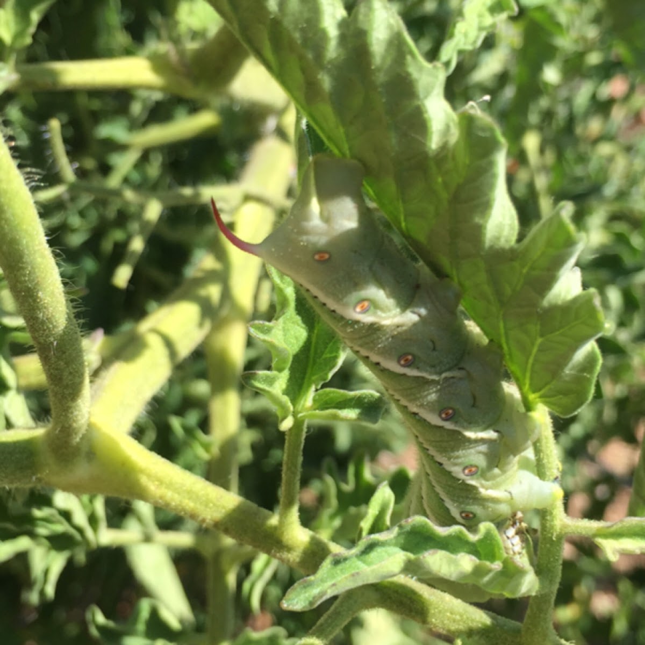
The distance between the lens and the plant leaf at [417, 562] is 16 centimeters.
